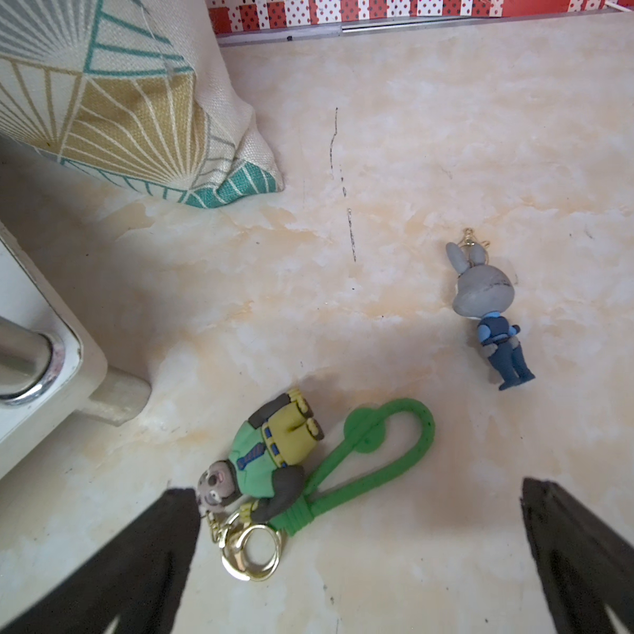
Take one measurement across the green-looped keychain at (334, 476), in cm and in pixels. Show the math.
Physical size: about 12.3 cm
Endpoints: (222, 557), (428, 410)
Size in the image = sqrt((428 - 222)^2 + (557 - 410)^2) = 253 px
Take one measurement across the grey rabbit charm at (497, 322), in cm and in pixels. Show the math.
Physical size: about 8.5 cm
Endpoints: (451, 242), (530, 379)
Size in the image = sqrt((530 - 451)^2 + (379 - 242)^2) = 158 px
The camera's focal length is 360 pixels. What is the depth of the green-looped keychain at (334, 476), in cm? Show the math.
Distance from the camera = focal length * physical size / size in the image = 360 * 12.3 / 253 = 17.5 cm
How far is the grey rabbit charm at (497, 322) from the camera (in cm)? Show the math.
Distance from the camera = focal length * physical size / size in the image = 360 * 8.5 / 158 = 19.4 cm
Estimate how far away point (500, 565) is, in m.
0.165
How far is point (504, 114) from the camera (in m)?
0.294
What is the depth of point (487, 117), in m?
0.294
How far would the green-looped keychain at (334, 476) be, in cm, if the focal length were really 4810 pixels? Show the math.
Distance from the camera = focal length * physical size / size in the image = 4810 * 12.3 / 253 = 233.8 cm
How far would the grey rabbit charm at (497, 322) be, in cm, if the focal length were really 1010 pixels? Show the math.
Distance from the camera = focal length * physical size / size in the image = 1010 * 8.5 / 158 = 54.3 cm
